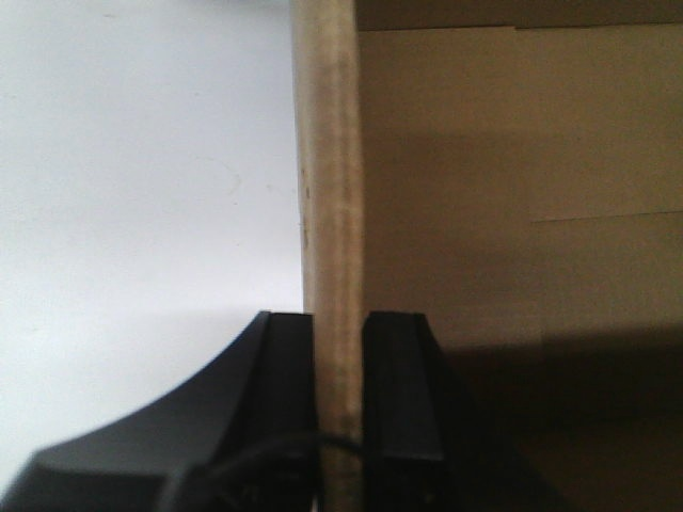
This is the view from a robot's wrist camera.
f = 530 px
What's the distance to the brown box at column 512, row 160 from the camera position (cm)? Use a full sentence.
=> In this image, the depth of the brown box at column 512, row 160 is roughly 33.1 centimeters.
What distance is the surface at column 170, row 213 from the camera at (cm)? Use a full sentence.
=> Seen from the camera, the surface at column 170, row 213 lies at a depth of 39.1 centimeters.
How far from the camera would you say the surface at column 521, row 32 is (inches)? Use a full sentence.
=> From the viewpoint of this photo, the surface at column 521, row 32 is 13.5 inches away.
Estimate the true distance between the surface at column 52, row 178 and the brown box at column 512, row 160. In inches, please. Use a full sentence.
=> The Euclidean distance from the surface at column 52, row 178 to the brown box at column 512, row 160 measures 12.6 inches.
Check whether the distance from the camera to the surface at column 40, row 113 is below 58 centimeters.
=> yes
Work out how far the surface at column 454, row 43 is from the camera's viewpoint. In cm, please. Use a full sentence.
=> Relative to the camera, the surface at column 454, row 43 sits at a depth of 33.7 centimeters.
